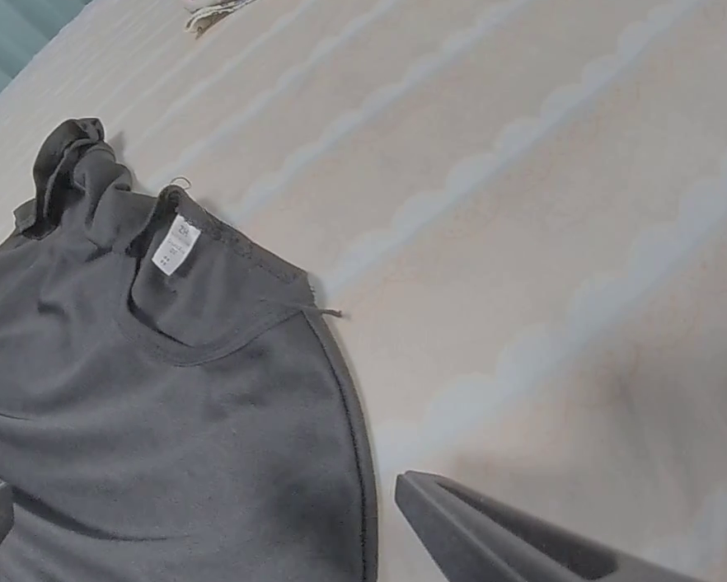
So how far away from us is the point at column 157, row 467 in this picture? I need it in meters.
Approximately 0.164m.
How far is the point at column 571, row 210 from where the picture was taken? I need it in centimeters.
I'd estimate 16.6cm.
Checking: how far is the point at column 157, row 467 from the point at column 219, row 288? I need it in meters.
Looks like 0.091m.
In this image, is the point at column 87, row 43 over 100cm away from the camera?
Nope.
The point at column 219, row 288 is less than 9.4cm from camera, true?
Nope.
